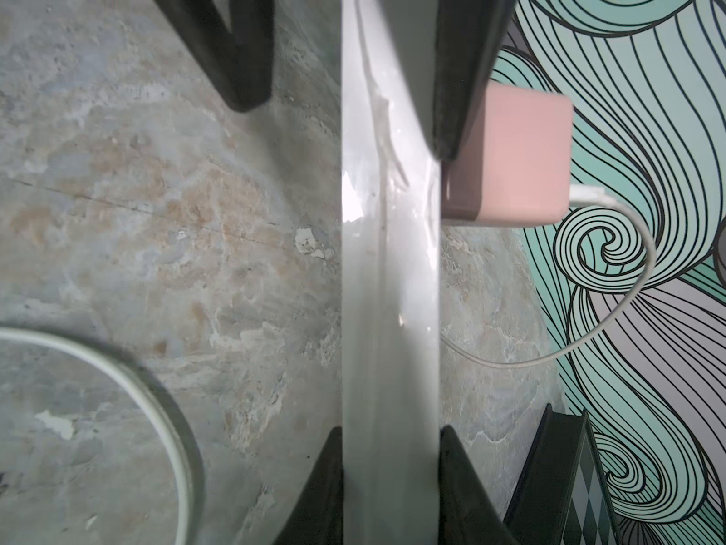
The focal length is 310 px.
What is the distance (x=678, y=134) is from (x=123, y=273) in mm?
472

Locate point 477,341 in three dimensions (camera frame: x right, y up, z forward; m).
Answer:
(0.109, -0.060, 0.278)

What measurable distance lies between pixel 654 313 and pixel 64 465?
0.52 meters

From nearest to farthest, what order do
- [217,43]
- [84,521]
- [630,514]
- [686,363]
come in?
[217,43]
[84,521]
[686,363]
[630,514]

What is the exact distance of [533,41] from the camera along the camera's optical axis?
0.34 metres

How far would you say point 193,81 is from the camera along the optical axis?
0.469 feet

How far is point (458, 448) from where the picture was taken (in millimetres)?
81

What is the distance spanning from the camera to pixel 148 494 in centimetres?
11.8

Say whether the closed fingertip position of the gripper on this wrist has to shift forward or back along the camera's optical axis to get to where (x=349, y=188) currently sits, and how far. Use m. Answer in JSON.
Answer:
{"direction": "back", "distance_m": 0.024}

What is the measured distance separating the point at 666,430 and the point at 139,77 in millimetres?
630

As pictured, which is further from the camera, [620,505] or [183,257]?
[620,505]

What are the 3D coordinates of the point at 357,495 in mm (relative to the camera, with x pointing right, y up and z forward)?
(-1, -48, 72)

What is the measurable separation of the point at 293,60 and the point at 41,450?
191 mm

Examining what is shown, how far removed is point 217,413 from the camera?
13.5cm

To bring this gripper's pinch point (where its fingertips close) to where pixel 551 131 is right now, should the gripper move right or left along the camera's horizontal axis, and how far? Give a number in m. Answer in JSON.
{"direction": "right", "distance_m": 0.047}

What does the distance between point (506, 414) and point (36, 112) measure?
36.5 centimetres

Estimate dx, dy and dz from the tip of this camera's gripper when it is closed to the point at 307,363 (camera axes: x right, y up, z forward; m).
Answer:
(-0.037, 0.005, 0.069)

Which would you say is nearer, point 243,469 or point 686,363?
point 243,469

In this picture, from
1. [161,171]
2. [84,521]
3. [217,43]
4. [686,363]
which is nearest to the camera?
[217,43]

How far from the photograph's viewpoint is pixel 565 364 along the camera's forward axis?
44.5 centimetres

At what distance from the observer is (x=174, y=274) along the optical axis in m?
0.13

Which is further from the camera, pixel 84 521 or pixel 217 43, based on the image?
pixel 84 521

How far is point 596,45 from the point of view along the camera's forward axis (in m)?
0.31

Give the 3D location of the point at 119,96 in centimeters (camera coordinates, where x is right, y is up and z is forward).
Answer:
(-9.3, 6.3, 12.5)

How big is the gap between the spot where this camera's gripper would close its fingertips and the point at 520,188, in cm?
8.2

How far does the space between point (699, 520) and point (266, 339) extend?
2.123 ft

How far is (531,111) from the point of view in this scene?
85 mm
